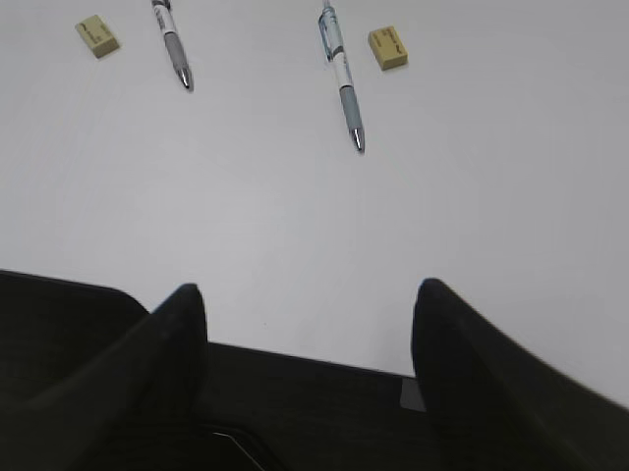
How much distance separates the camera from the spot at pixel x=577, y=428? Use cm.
approximately 6.3 cm
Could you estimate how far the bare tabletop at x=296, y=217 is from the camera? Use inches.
approximately 13.4 in
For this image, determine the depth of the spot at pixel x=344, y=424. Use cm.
approximately 95.0 cm
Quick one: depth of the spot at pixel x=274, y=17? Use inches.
approximately 16.1 in
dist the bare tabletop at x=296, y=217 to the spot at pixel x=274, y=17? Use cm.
approximately 18.4 cm
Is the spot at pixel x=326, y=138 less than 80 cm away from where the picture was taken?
yes
